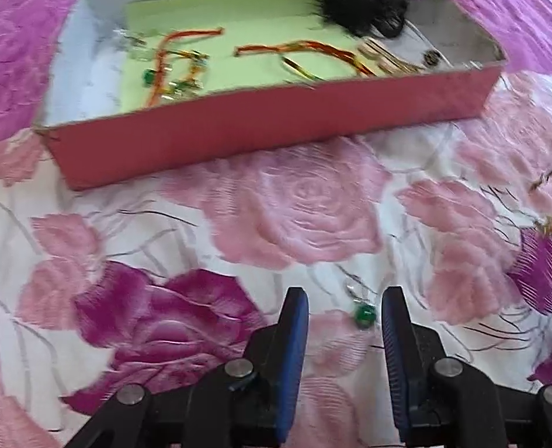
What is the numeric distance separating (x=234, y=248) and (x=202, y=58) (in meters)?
0.141

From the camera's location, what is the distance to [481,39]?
0.205 metres

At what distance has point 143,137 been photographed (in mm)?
155

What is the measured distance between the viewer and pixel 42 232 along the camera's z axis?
15.6 centimetres

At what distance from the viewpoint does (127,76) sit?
0.712ft

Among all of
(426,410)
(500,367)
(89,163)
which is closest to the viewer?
(426,410)

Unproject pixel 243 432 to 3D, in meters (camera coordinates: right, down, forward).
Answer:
(-0.009, 0.044, 0.068)

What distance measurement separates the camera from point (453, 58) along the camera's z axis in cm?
23.7

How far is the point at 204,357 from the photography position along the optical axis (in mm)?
133

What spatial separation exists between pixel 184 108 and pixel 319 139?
0.267 ft

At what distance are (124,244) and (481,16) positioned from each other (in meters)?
0.401

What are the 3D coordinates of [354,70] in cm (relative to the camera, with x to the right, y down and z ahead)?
(5.2, -10.7, 22.8)

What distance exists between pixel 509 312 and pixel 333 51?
0.667ft

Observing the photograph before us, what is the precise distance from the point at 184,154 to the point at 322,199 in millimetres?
73

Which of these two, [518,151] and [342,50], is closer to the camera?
[518,151]

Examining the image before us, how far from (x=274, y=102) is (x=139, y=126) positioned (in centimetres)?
6.2

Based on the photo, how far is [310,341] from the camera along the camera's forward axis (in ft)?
0.456

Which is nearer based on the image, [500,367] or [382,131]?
[500,367]

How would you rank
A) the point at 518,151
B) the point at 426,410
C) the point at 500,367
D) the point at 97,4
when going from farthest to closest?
the point at 97,4 → the point at 518,151 → the point at 500,367 → the point at 426,410

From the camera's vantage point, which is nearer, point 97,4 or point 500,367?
point 500,367

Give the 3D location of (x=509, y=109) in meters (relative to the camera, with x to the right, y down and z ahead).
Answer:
(0.177, -0.089, 0.223)

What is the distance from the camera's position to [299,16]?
0.862ft

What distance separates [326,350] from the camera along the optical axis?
137mm
